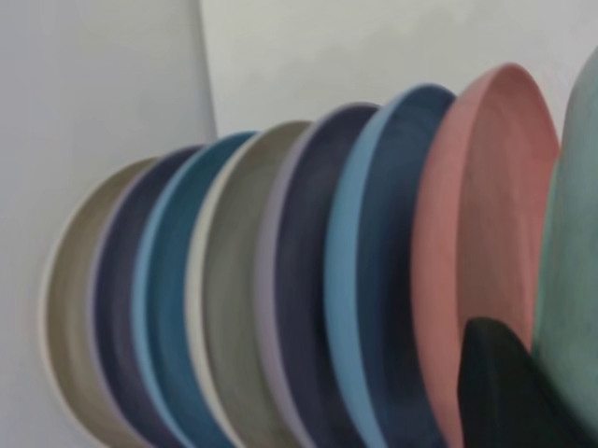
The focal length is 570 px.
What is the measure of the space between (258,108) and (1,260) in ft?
0.75

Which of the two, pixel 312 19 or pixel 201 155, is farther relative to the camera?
pixel 312 19

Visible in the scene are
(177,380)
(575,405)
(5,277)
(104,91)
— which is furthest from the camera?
(104,91)

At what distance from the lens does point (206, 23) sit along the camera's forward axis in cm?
49.6

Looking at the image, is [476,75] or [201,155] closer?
[201,155]

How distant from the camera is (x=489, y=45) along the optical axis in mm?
382

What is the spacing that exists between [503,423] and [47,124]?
361 mm

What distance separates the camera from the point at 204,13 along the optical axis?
496 millimetres

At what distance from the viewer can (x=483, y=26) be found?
384 millimetres

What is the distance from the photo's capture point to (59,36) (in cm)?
38.8

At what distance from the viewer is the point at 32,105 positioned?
36.8 centimetres

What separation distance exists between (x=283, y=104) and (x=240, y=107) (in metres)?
0.04

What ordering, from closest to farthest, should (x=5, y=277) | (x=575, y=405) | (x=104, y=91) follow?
(x=575, y=405), (x=5, y=277), (x=104, y=91)

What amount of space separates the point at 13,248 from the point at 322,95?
24.3 cm

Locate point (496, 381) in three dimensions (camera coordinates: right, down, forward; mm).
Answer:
(33, 26, 100)

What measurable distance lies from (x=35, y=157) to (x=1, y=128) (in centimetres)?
2.6

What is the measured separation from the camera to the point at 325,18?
44.3 cm

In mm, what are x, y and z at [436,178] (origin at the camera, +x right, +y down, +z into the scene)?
(45, -18, 196)

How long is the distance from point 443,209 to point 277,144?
119 mm

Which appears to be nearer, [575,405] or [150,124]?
[575,405]

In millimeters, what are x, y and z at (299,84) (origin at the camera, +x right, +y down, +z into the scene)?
(-5, -117, 457)

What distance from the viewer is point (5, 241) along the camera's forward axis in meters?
0.35

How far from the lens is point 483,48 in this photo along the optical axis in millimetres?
384
